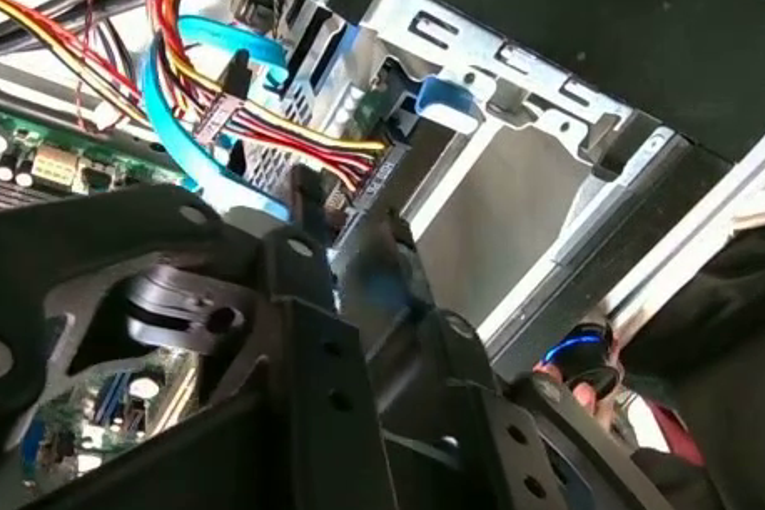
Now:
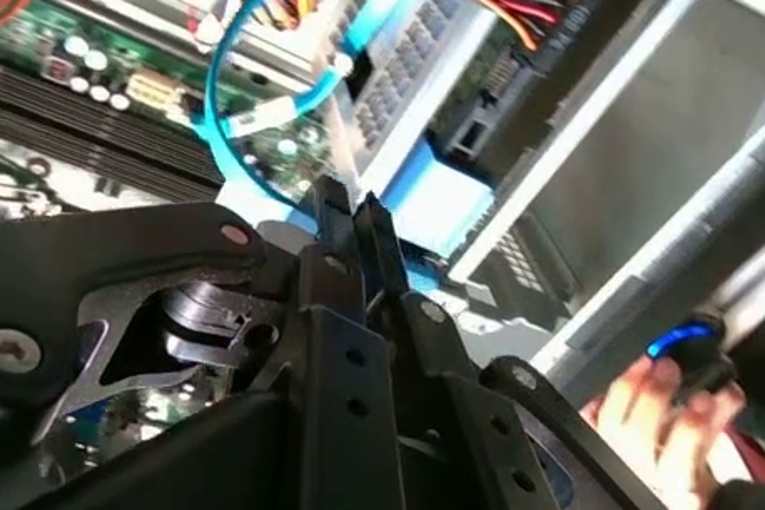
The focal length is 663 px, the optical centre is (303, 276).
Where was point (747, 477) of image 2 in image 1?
[662, 446]
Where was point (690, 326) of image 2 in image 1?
[579, 336]
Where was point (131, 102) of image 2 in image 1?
[35, 179]
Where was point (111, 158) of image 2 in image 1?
hidden
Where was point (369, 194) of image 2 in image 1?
hidden
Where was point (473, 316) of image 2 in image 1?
hidden
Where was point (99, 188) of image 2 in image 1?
hidden
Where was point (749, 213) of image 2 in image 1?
[554, 305]
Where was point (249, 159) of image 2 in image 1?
hidden
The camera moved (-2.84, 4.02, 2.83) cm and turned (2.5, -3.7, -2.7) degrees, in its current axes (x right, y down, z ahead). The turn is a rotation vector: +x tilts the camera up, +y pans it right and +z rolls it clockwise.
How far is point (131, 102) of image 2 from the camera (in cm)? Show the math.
Same point in image 1: (35, 179)
Lens distortion: small
Corrected for the turn = (35, 179) rotated by (-2.5, 3.7, 2.7) degrees = (89, 199)
Shift in y = 199 − 102 = 97 px
Pixels from centre = 199 − 276 = -77 px
Depth = (focal length × move down − pixels from centre × move ahead) ÷ shift = (663 × 4.02 − (-77) × 2.83) ÷ 97 = (2665.26 − (-217.91)) ÷ 97 = 2883.17 ÷ 97 = 29.7 cm
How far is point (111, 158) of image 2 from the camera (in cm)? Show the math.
Same point in image 1: hidden, so can't triangulate
Depth by eye ≈ 31.9 cm
